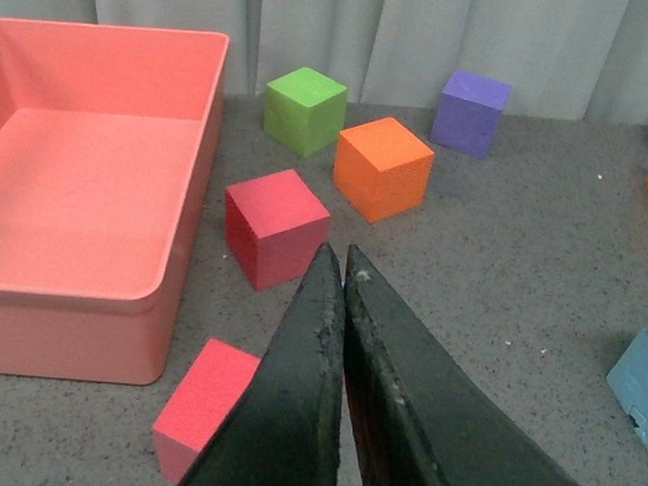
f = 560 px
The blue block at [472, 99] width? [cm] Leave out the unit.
6.1
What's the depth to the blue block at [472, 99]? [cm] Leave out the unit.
55.7
